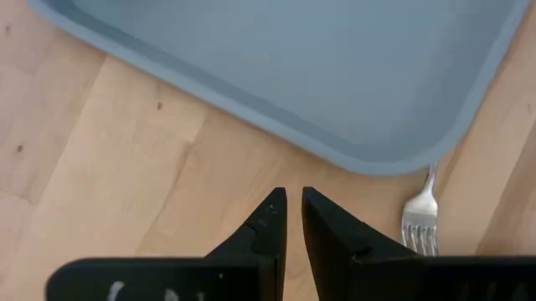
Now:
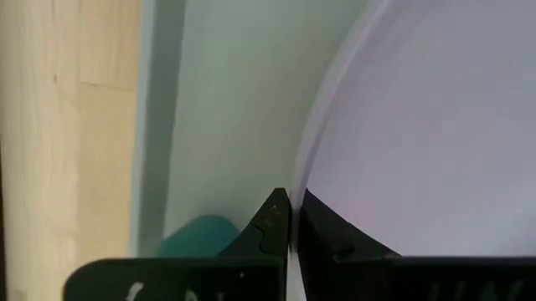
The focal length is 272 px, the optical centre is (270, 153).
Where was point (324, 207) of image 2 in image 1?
on the gripper
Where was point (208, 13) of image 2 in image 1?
out of view
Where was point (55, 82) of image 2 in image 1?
out of view
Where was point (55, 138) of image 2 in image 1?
out of view
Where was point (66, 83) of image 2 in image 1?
out of view
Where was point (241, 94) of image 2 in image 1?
out of view
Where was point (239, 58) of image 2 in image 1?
out of view
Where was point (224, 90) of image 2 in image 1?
out of view
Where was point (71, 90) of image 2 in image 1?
out of view
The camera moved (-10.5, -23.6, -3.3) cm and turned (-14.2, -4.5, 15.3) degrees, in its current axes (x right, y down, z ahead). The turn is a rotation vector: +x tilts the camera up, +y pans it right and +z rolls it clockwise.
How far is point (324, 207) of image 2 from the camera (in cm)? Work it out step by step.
In image 1: it moves with the camera, so can't triangulate
Depth: about 8.2 cm
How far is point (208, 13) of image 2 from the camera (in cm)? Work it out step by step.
In image 1: out of view, so can't triangulate
Depth: about 17.4 cm
